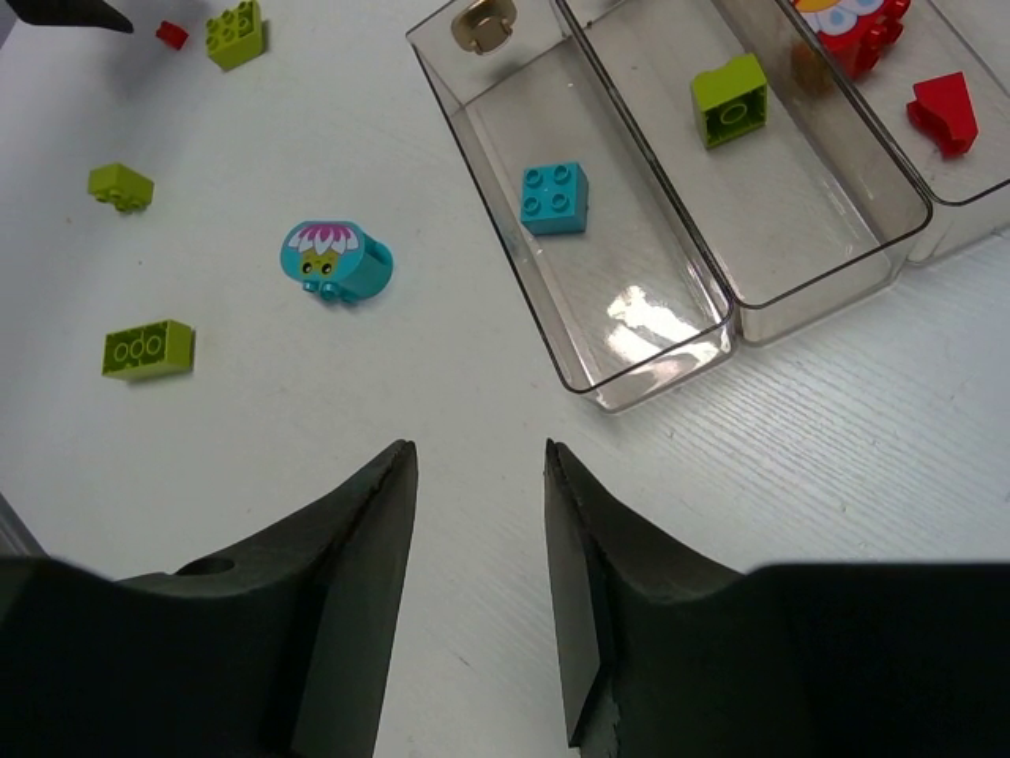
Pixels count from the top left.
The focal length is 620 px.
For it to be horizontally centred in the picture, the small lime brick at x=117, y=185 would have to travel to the right.
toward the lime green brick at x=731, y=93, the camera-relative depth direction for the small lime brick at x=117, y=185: closer
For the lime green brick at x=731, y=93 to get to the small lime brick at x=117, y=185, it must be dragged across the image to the left.
